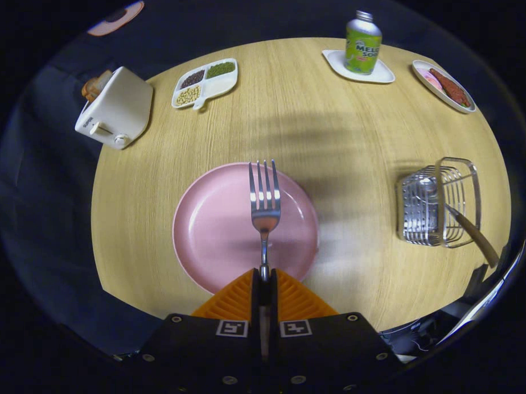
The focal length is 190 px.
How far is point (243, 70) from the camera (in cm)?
31.9
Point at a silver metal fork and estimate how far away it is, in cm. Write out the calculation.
Location: (264, 204)
Edges: (252, 221), (279, 219)
Size in pixels = √((279 − 252)² + (221 − 219)²) = 27 px
Actual size ≈ 2.4 cm
Depth = focal length × actual size ÷ size in pixels = 190 × 2.4 ÷ 27 = 16.9 cm
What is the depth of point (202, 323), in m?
0.06
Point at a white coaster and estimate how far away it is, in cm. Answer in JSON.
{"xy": [380, 76], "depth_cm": 24.1}
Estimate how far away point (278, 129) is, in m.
0.28
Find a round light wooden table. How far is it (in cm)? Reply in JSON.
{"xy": [295, 115], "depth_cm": 27.2}
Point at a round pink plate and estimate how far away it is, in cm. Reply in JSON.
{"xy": [215, 229], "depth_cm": 26.2}
